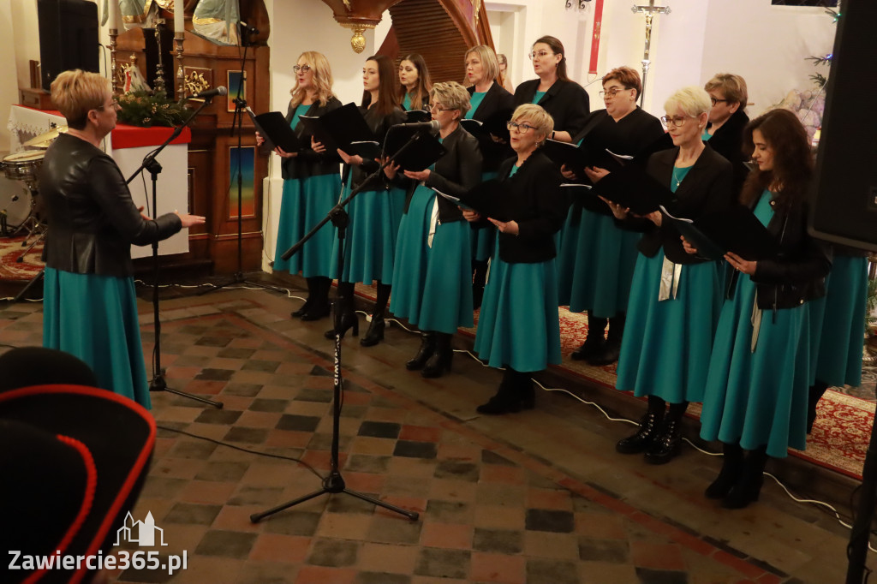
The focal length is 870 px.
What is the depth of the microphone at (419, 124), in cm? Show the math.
Edges: (391, 125), (439, 129)
True size across the line of sight ≈ 22.2 cm
Apparent size = √((439 − 391)² + (129 − 125)²) = 48 px
Distance from the camera = focal length × true size / apparent size = 870 × 22.2 / 48 = 402.4 cm
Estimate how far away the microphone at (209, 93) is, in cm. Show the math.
Edges: (186, 96), (227, 89)
True size across the line of sight ≈ 22.9 cm
Apparent size = √((227 − 186)² + (96 − 89)²) = 42 px
Distance from the camera = focal length × true size / apparent size = 870 × 22.9 / 42 = 474.4 cm
